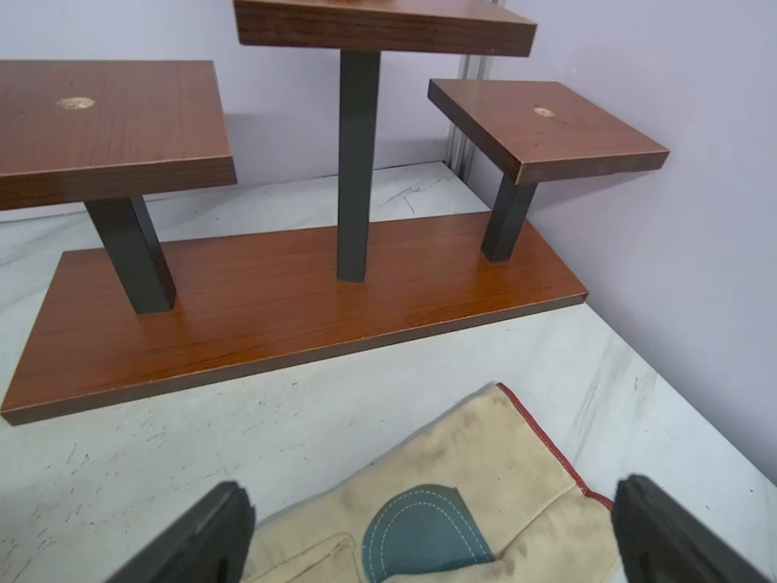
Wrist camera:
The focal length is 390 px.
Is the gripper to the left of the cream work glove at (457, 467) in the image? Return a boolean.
True
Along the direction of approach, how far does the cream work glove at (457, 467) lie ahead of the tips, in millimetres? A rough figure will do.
124 mm
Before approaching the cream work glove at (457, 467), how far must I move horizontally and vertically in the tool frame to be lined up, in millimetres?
18 mm right, 141 mm down
